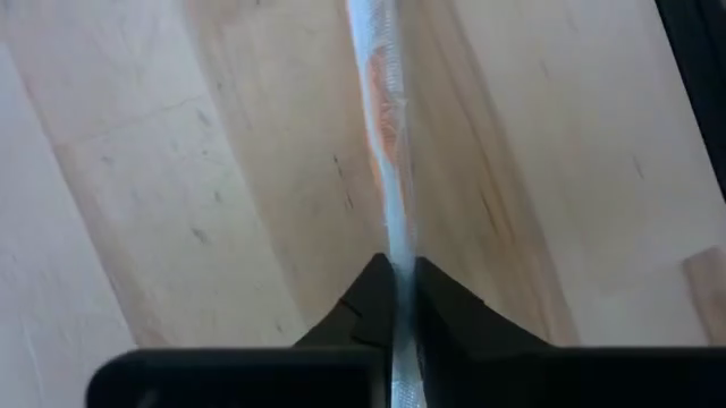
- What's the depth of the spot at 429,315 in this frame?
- 7.7 centimetres
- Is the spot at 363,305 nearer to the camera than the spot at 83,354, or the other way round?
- The spot at 363,305
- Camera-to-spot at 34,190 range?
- 13.2 centimetres
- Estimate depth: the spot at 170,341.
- 13.3 centimetres
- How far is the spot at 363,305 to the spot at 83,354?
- 12.5 centimetres
